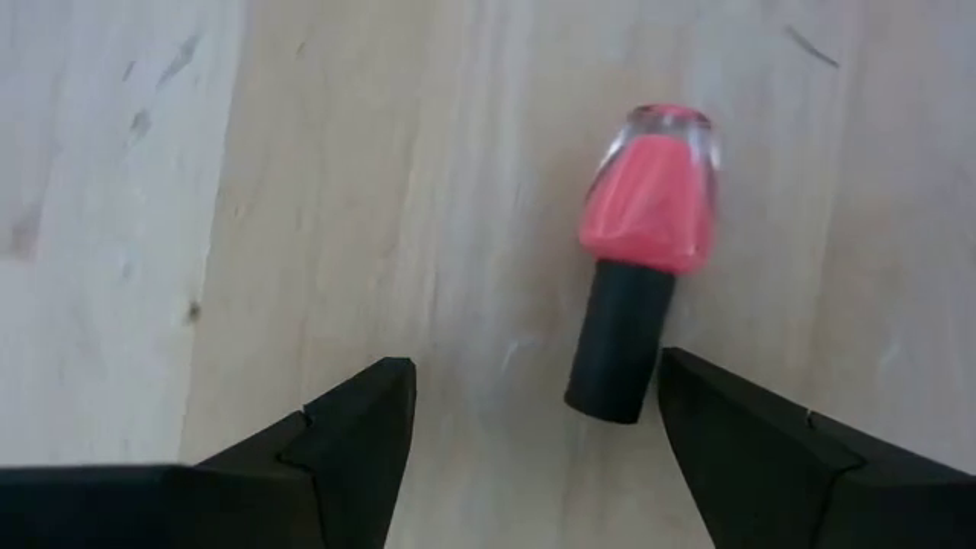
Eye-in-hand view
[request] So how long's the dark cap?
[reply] I'd put the dark cap at 1.2 inches.
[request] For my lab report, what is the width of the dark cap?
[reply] 0.6 inches, roughly.
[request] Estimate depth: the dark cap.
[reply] Roughly 3.8 inches.
